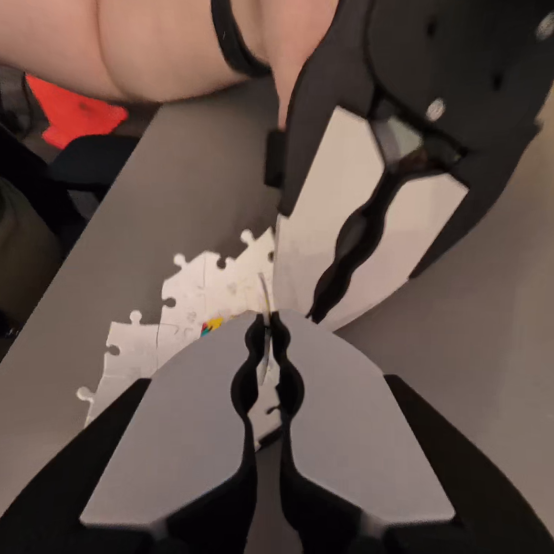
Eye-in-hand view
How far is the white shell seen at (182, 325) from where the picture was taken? 19.7 cm
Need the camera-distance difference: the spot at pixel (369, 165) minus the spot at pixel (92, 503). 8.8 cm
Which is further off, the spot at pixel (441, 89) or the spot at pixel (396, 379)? the spot at pixel (441, 89)
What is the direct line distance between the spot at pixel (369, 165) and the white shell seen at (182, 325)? 11.6 cm
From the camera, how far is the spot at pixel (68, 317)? 23.9 cm
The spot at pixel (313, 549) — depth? 13.7 cm
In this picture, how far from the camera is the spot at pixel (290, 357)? 10.0 cm
